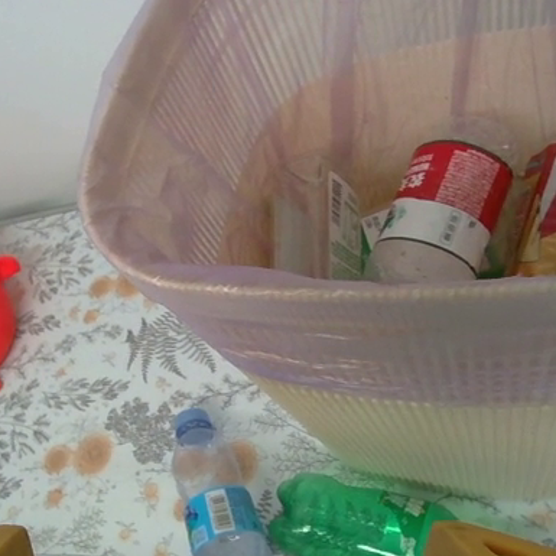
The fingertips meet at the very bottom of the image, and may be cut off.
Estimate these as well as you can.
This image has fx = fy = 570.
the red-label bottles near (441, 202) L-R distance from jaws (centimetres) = 11.9 right
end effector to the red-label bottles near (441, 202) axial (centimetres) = 24.8
